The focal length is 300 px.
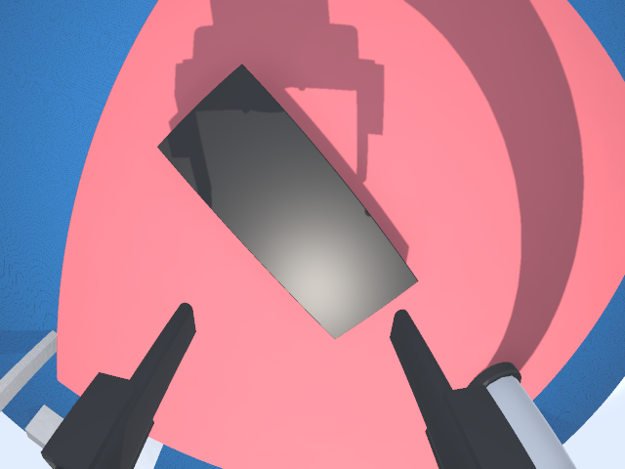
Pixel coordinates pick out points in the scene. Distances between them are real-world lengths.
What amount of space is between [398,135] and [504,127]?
0.372 ft

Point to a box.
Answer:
[286, 203]

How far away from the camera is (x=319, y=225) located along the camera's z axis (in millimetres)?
219

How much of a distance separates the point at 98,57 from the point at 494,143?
1526mm

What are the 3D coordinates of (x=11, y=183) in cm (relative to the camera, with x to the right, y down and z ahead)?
(-174.7, -30.5, 107.7)

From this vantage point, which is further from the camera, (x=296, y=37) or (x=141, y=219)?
(x=141, y=219)

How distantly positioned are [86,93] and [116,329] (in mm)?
1319

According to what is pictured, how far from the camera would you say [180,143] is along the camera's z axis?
19.7cm

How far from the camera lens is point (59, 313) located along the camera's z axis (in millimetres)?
281

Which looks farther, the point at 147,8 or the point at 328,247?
the point at 147,8

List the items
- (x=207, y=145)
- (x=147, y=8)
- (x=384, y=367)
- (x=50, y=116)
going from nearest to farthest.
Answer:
(x=207, y=145) < (x=384, y=367) < (x=147, y=8) < (x=50, y=116)

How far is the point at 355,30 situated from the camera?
0.677 ft

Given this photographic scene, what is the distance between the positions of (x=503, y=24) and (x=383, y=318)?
32.4 cm

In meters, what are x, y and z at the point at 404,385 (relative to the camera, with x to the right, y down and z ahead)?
(0.115, 0.183, 0.320)

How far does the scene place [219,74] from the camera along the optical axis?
214 millimetres

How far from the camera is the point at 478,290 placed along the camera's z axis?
0.283m

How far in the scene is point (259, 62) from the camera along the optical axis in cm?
21.2

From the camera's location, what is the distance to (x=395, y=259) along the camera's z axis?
0.230 metres
